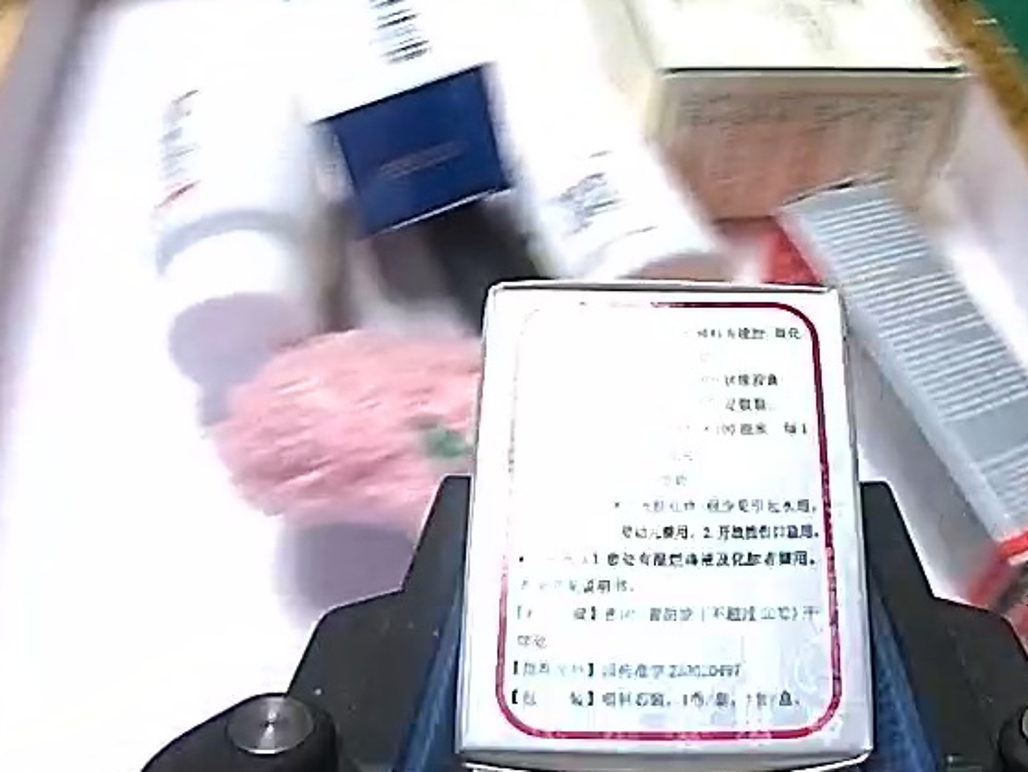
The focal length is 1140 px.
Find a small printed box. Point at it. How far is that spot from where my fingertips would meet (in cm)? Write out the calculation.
Where the fingertips would meet: pixel (656, 545), depth: about 13.1 cm
Small printed box: pixel (667, 570), depth: about 9.1 cm
Ahead = object depth - fingertip depth = 9.1 - 13.1 = -4.0 cm
Right of the fingertips: about 0.1 cm
Down from the fingertips: about -0.8 cm
Distance = sqrt(ahead^2 + right^2 + down^2) = sqrt((-4.0)^2 + 0.1^2 + (-0.8)^2) = 4.1 cm
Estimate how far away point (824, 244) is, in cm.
21.8
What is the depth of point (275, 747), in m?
0.07
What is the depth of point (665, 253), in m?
0.20
